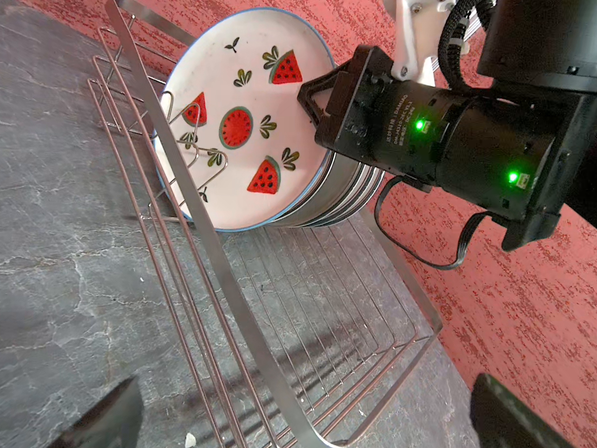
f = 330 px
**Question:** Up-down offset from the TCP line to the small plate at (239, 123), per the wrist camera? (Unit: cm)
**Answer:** up 0.2

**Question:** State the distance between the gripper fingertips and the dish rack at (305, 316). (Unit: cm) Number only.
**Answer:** 32.9

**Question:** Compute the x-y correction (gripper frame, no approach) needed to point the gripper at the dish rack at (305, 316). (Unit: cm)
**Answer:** right 0.3 and down 21.3

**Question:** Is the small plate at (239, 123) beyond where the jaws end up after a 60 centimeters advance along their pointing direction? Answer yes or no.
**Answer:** no

